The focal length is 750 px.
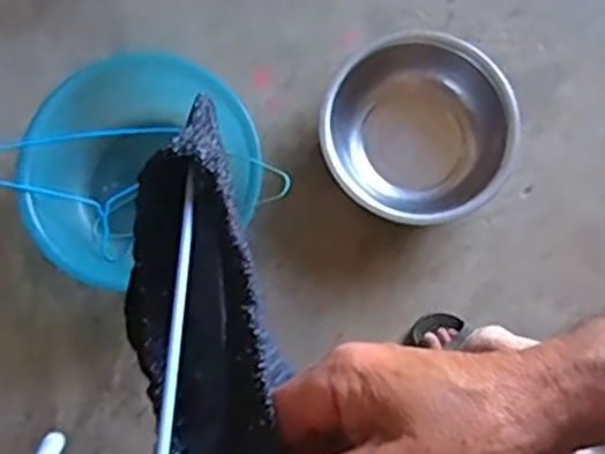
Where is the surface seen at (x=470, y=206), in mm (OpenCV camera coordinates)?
(291, -36, 1288)

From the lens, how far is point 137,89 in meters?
1.329

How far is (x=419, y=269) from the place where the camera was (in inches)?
55.16

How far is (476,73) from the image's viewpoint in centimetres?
134.3

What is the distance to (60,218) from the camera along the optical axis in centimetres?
132.3

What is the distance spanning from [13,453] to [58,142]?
0.545 meters

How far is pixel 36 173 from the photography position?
131.7 cm

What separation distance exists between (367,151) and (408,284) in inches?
10.37

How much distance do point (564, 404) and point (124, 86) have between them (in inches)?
45.73

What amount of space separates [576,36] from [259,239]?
2.491 ft

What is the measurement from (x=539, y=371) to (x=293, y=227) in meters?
1.184

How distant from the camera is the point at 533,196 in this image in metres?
1.400

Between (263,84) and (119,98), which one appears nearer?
(119,98)

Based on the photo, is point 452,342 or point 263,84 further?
point 263,84

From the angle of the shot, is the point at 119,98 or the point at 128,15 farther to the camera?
the point at 128,15

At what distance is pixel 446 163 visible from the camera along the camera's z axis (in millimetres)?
1469

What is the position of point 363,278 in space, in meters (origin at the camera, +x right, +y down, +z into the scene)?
(0.116, 0.098, 1.434)

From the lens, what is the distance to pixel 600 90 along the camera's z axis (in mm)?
1448

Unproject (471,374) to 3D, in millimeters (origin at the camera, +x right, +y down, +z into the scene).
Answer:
(66, 57, 293)

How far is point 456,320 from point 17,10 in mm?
1059

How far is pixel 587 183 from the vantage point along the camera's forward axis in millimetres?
1403
